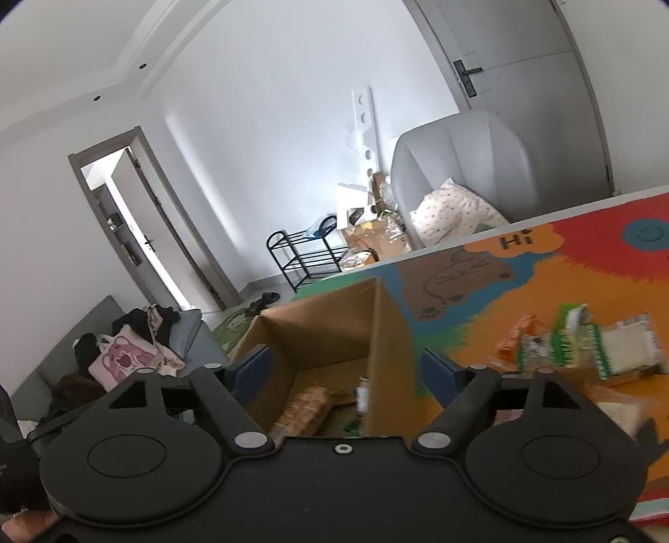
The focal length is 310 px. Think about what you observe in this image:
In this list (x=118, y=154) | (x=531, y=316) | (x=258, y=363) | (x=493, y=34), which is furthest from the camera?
(x=118, y=154)

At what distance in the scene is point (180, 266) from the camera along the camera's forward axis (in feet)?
9.984

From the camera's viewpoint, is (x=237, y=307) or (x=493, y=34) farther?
(x=237, y=307)

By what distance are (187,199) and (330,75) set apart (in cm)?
178.2

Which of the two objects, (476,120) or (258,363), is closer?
(258,363)

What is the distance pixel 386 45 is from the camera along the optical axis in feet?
4.958

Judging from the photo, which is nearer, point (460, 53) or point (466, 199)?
point (466, 199)

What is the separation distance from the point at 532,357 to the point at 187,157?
10.041ft

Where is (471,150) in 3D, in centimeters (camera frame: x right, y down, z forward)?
(43.1, -42.5, 93.7)

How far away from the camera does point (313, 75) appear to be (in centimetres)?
176.9

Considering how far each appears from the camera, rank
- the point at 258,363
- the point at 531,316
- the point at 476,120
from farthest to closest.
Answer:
the point at 476,120
the point at 531,316
the point at 258,363

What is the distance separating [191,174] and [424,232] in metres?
2.549

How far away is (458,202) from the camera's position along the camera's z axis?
931 millimetres

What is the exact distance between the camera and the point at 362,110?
1772mm

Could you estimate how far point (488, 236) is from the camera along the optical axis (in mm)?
495

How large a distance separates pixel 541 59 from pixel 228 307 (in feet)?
11.202

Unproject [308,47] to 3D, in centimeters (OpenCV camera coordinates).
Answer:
(-23.4, -151.6, 165.9)

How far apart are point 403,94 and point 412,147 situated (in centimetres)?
93.2

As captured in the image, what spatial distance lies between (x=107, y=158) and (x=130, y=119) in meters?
0.621

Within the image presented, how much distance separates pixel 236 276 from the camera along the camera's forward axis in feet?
10.006

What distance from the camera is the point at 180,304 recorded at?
3615mm

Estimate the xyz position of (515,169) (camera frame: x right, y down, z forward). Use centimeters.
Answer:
(53.7, -33.4, 83.2)

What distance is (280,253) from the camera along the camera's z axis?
272.7cm
